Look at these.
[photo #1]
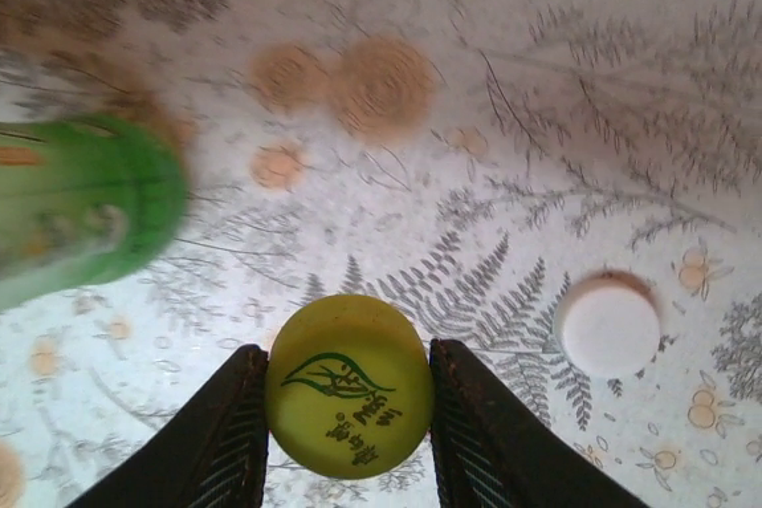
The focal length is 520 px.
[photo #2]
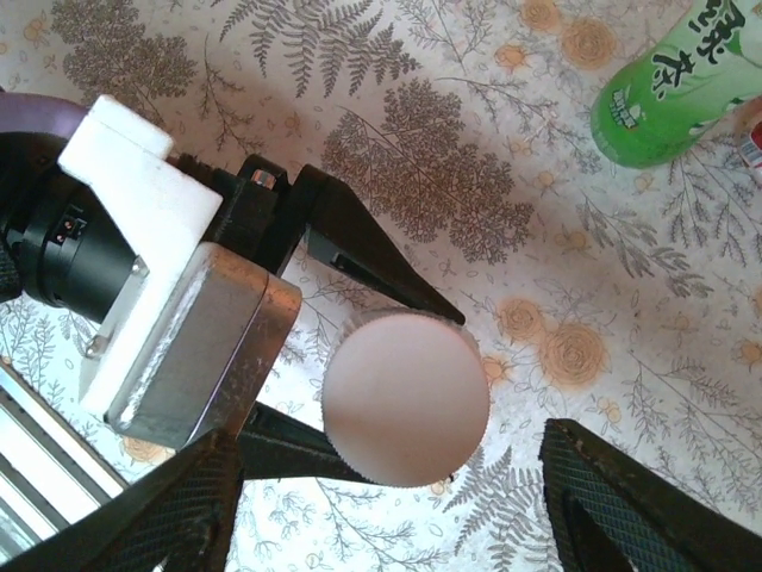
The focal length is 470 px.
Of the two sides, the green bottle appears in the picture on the right.
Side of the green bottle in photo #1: left.
